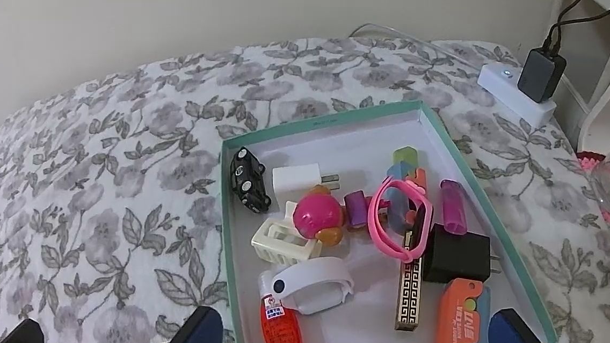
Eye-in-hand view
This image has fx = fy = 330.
- Locate a teal-rimmed shallow box and estimate the distance from the camera (cm). If something is missing from the image, reply "null".
- (471, 184), 30.3 cm
- Give the pixel coordinates of the orange case. If something is missing from the image, reply "null".
- (460, 321)
- How wide does the black toy car measure? Answer in cm. If something is missing from the image, reply "null".
- ~3.2 cm
- Does this frame include the gold patterned bar? Answer yes or no.
- yes
